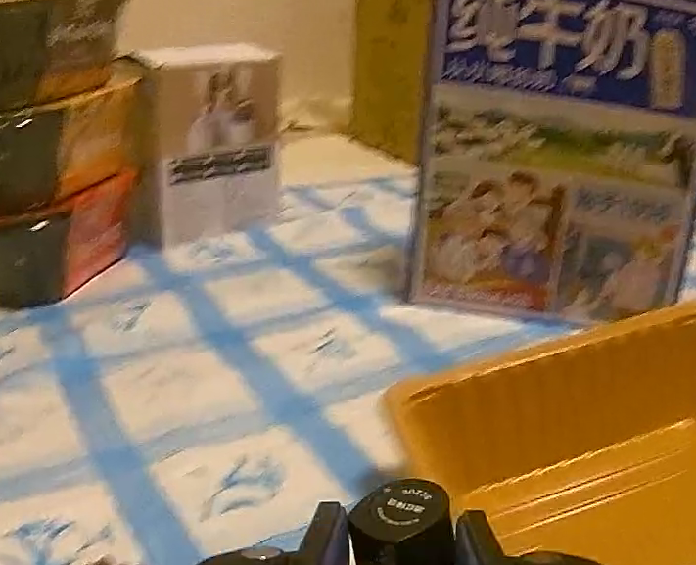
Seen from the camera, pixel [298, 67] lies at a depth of 1.349 m.
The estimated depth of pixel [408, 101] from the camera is 1.023 m.
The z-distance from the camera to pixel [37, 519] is 0.345 m.
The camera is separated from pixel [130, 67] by 0.672 m.
